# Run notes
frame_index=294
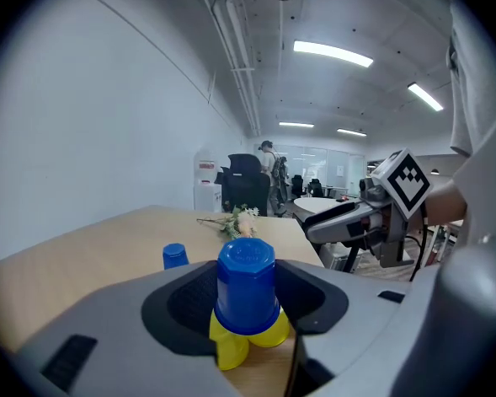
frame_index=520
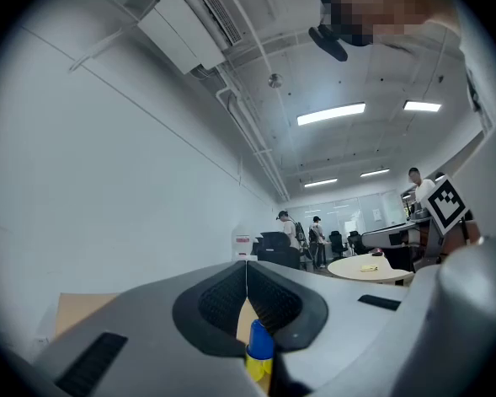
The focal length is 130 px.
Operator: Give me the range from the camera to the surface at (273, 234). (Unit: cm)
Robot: Roughly 117.6 centimetres.
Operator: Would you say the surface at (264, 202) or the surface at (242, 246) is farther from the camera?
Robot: The surface at (264, 202).
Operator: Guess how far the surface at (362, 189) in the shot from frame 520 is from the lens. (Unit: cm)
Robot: Roughly 434.6 centimetres.
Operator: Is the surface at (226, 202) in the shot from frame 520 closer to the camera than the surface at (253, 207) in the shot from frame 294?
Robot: No.
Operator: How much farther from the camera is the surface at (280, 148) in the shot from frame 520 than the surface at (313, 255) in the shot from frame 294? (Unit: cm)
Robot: 349.5 centimetres.
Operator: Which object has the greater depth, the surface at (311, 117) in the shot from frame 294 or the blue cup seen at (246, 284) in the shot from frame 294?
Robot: The surface at (311, 117) in the shot from frame 294.
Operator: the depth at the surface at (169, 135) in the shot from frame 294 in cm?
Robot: Roughly 104.1 centimetres.
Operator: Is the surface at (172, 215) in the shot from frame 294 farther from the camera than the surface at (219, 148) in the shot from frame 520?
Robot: No.
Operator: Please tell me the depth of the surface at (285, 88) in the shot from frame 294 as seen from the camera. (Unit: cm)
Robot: Roughly 306.5 centimetres.
